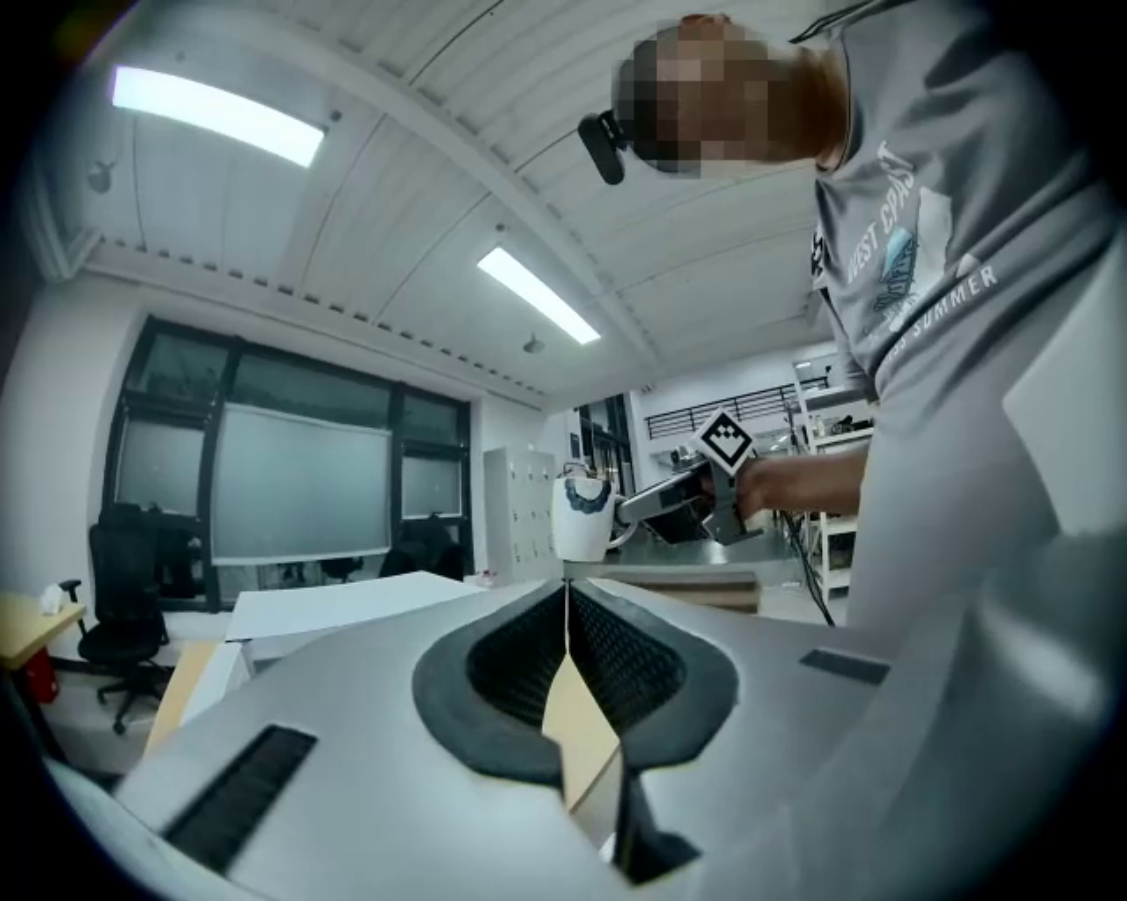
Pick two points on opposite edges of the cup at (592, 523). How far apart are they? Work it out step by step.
Physical size ~ 9.4 cm
Edges: (590, 560), (595, 479)
Size in the image = sqrt((595 - 590)**2 + (560 - 479)**2) = 81 px
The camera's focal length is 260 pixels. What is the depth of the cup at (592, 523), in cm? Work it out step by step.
Depth = focal length * physical size / size in the image = 260 * 9.4 / 81 = 30.2 cm
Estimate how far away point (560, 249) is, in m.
1.45
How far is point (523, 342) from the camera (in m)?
2.80
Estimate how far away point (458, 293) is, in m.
1.97
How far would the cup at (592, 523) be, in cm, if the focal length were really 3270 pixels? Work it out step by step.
Depth = focal length * physical size / size in the image = 3270 * 9.4 / 81 = 379.5 cm
